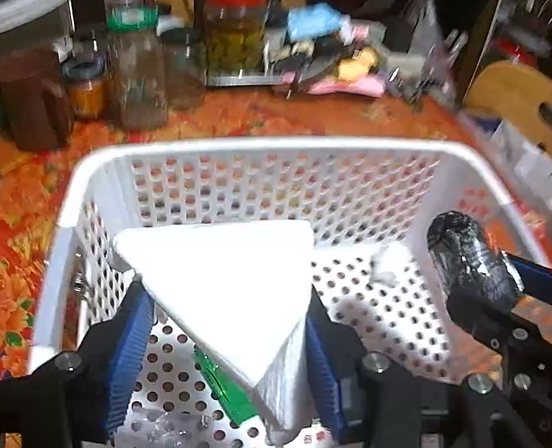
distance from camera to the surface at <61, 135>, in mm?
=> Roughly 381 mm.
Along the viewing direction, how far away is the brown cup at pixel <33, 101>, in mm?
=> Roughly 331 mm.
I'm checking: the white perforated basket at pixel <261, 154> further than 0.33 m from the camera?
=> No.
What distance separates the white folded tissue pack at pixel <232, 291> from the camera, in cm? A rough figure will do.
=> Roughly 11 cm.
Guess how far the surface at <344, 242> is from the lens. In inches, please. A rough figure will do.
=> Roughly 13 in.
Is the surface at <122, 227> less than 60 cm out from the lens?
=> Yes.
